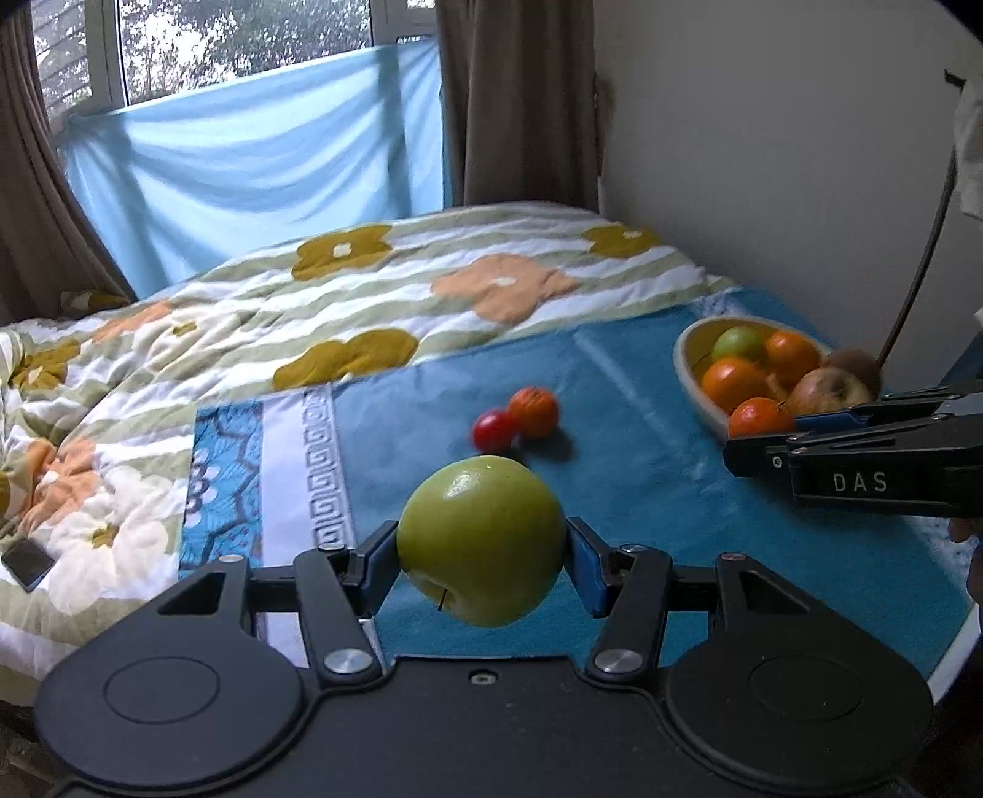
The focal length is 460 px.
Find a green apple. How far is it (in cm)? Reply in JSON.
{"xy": [483, 530], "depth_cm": 12.2}
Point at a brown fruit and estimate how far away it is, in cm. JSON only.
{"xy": [827, 389], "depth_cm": 26.7}
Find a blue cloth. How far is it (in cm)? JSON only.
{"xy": [192, 181], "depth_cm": 112.2}
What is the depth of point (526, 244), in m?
1.073
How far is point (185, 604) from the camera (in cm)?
7.5
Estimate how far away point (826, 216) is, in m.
0.718
